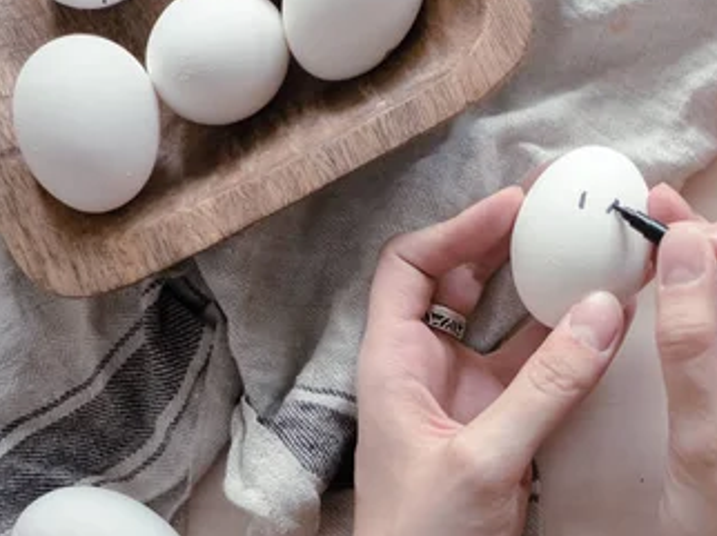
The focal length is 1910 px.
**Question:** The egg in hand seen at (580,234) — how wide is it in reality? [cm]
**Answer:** 4.1 centimeters

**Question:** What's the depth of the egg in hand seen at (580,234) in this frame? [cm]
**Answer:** 55.2 centimeters

